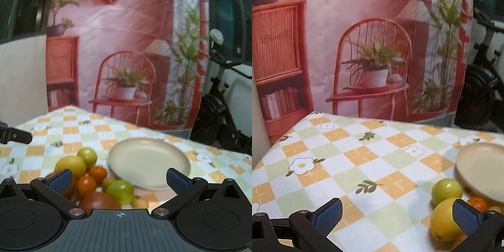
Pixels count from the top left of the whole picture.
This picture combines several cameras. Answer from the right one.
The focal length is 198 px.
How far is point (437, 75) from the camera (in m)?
1.106
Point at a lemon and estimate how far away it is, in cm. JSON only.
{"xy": [443, 220], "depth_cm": 22.7}
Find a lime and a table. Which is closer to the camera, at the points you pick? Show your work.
Lime: at (447, 191), depth ≈ 27.8 cm
Table: at (348, 161), depth ≈ 38.3 cm
Depths: 27.8 < 38.3
Closer: lime
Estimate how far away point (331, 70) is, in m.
0.715
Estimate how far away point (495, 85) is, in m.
1.171
